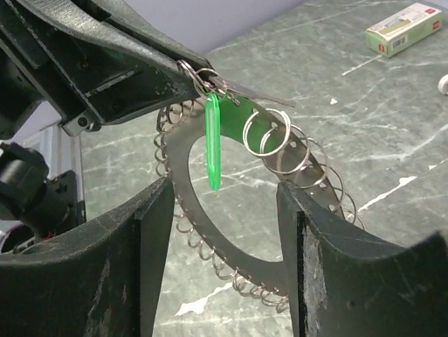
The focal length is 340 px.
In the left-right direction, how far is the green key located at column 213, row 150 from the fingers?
left: 0.9 cm
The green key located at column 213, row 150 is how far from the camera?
16.7 cm
